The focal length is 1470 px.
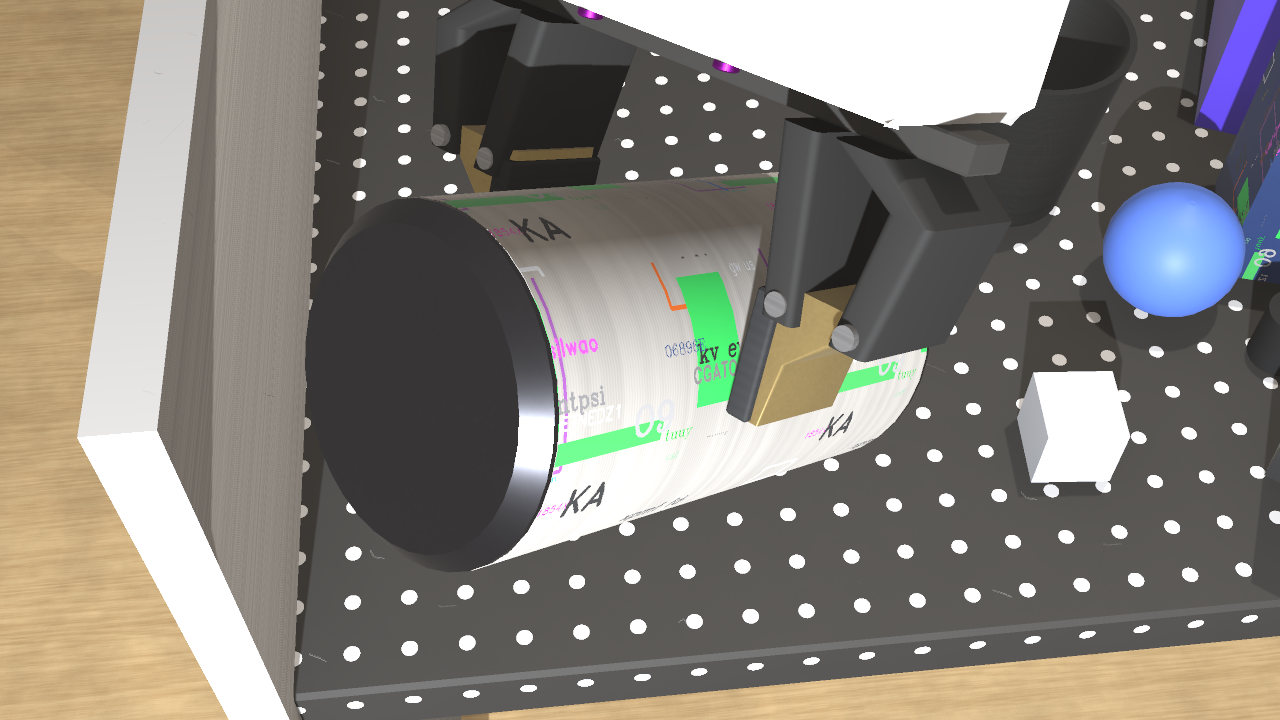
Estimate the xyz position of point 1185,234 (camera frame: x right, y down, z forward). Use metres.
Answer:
(0.220, -0.051, 0.593)

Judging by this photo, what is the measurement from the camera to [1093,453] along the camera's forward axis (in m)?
0.57

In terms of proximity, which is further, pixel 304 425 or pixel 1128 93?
pixel 1128 93

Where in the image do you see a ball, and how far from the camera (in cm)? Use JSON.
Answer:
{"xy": [1173, 249], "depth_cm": 59.4}

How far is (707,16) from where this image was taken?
0.25m

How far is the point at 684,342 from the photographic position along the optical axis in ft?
0.85

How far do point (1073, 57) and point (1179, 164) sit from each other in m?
0.09

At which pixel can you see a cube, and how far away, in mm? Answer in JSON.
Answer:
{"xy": [1072, 426], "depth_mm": 562}

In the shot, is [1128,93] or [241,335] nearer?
[241,335]

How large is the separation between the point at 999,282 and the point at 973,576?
0.491ft

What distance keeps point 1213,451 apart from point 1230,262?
0.08 m

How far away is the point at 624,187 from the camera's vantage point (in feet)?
0.93

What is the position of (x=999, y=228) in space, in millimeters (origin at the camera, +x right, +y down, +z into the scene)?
(61, -22, 251)

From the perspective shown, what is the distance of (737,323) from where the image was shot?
0.884 ft

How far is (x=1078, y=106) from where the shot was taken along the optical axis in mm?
597

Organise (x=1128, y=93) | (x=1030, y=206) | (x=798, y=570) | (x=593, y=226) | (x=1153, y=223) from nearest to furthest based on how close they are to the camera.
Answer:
1. (x=593, y=226)
2. (x=798, y=570)
3. (x=1153, y=223)
4. (x=1030, y=206)
5. (x=1128, y=93)

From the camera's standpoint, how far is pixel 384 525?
0.26 metres

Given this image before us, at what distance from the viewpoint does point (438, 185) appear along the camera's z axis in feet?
2.24

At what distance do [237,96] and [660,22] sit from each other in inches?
11.84
